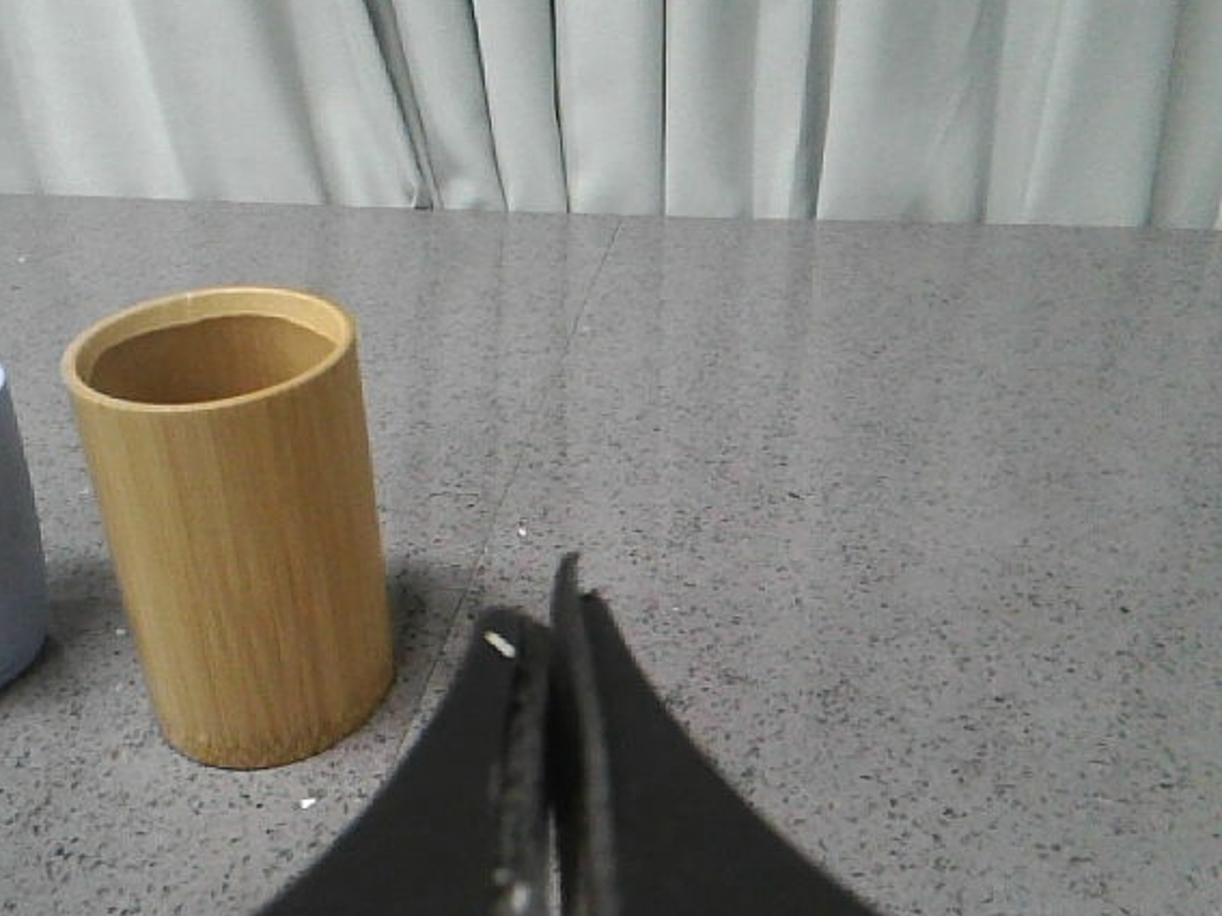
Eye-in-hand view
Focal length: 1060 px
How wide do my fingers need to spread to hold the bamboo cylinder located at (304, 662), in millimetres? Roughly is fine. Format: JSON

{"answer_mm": 76}

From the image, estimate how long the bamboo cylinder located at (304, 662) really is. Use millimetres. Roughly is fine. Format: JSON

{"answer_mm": 150}

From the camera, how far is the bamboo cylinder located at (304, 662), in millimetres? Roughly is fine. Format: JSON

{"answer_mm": 320}

